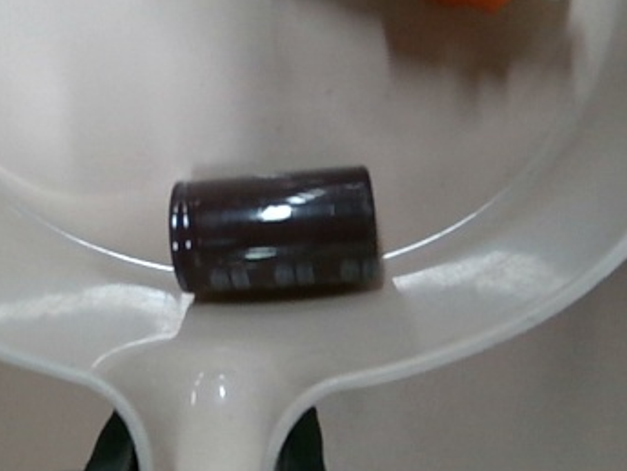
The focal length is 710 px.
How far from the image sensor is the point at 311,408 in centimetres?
15.2

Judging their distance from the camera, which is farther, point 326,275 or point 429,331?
point 326,275

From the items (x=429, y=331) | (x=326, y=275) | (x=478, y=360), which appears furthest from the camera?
(x=478, y=360)

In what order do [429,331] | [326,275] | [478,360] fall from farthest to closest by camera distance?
[478,360] > [326,275] > [429,331]

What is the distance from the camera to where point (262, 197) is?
183 millimetres

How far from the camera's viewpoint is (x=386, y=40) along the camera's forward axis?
0.189 meters

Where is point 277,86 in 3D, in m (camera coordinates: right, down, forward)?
(-0.010, -0.041, 0.190)

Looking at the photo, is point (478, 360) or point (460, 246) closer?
point (460, 246)

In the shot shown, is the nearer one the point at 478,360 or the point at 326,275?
the point at 326,275

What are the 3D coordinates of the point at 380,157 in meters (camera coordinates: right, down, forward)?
(0.018, -0.021, 0.190)

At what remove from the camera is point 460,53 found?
0.621ft

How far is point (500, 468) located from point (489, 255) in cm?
22.1

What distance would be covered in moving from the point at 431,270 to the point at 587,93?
0.061 meters

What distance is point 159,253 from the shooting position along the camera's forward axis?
19.0 centimetres

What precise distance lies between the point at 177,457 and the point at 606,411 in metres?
0.274

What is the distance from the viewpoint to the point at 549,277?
153 mm

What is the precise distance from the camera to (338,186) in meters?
0.182

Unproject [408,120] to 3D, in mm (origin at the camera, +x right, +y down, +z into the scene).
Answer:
(25, -31, 190)

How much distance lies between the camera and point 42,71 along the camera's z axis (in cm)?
18.6

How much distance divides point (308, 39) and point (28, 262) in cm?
9.4

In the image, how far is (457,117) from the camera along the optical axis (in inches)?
7.47

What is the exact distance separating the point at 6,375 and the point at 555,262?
309mm

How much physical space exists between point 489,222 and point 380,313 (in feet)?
0.135
